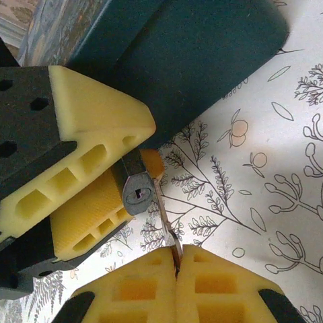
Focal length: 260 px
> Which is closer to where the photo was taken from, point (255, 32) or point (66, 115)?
point (66, 115)
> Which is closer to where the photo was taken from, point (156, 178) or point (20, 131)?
point (20, 131)
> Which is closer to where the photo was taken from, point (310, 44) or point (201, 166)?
point (310, 44)
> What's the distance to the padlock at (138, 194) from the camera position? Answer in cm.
10.7
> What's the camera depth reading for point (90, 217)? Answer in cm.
11.3
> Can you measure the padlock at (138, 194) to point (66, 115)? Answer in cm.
4.2
